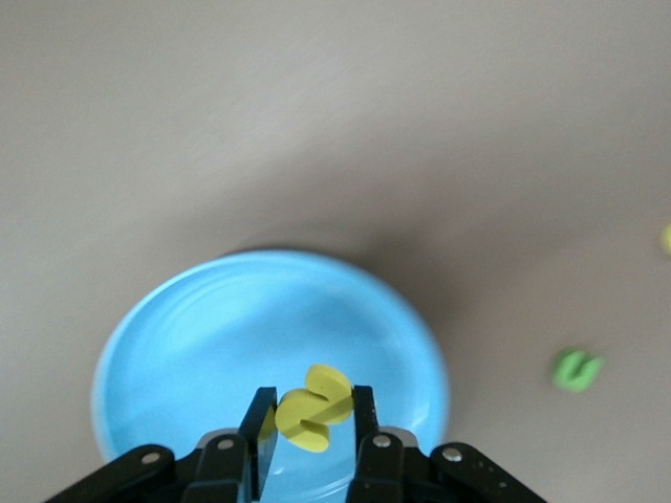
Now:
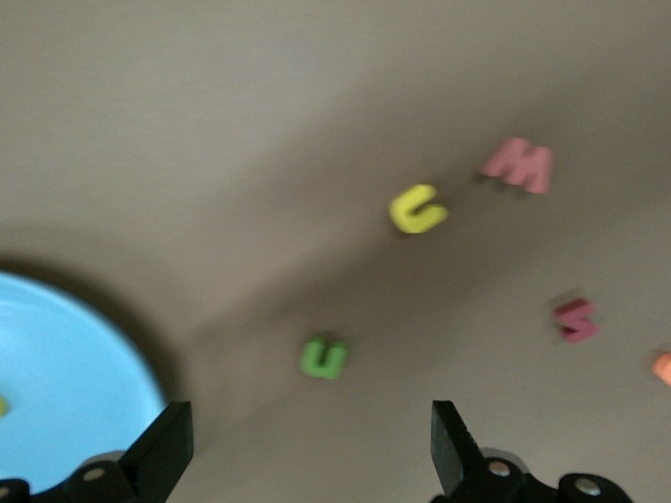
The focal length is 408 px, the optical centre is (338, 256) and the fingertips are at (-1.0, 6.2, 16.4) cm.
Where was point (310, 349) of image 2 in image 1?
[571, 358]
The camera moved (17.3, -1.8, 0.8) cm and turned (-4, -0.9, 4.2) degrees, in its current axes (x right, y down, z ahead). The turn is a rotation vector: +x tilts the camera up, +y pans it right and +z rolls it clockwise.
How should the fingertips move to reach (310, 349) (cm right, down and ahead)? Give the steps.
Match in image 1: (571, 358)
Lens distortion: small
Corrected for the turn = (571, 358) rotated by (4, 0.9, -4.2) degrees = (582, 312)
Disparity in x = 582 - 310 = 272 px
Pixels from centre = 582 - 338 = 244 px
Depth = (focal length · move right - pixels from centre · move ahead) / disparity = (408 · 17.3 - 244 · 0.8) / 272 = (7058.4 - 195.2) / 272 = 6863.2 / 272 = 25.2 cm
Right of the camera = (x - centre x) · depth / focal length = (310 - 338) · 25.2 / 408 = -1.7 cm
Down from the camera = (y - centre y) · depth / focal length = (349 - 256) · 25.2 / 408 = 5.7 cm
From the fingertips = (right, down, depth) - fingertips = (-1.7, 5.7, 25.2) - (-1.0, 6.2, 16.4) = (-0.7, -0.5, 8.8) cm
Between the fingers? no
